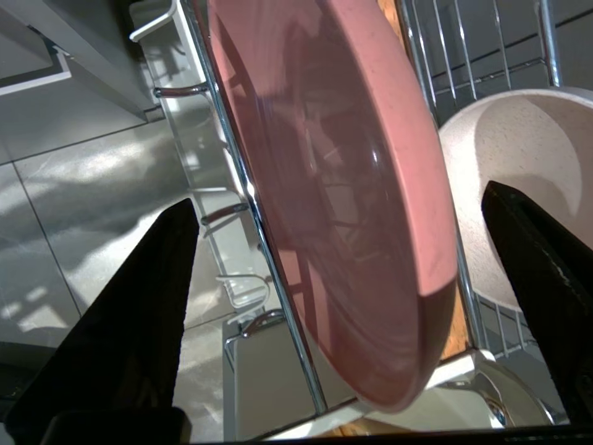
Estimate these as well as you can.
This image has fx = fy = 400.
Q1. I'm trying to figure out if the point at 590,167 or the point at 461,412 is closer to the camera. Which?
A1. the point at 590,167

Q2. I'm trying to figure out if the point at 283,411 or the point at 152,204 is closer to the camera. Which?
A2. the point at 283,411

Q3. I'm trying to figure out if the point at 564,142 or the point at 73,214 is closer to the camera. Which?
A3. the point at 564,142

